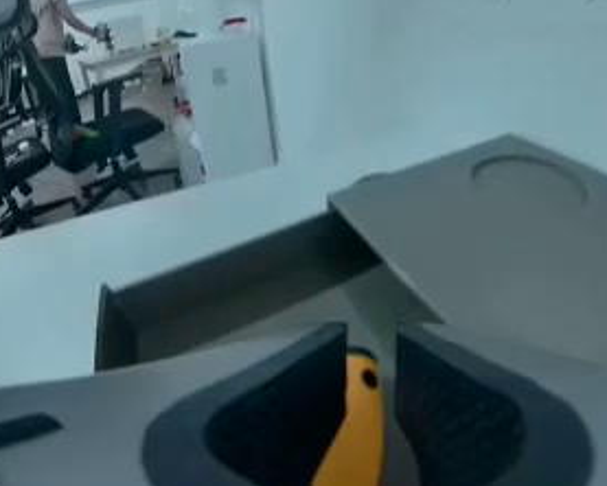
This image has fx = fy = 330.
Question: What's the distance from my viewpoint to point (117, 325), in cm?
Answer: 18.4 centimetres.

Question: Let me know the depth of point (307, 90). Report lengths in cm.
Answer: 72.5 centimetres.

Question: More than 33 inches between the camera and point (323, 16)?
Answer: No.

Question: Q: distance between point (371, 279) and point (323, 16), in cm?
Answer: 54.1 centimetres.

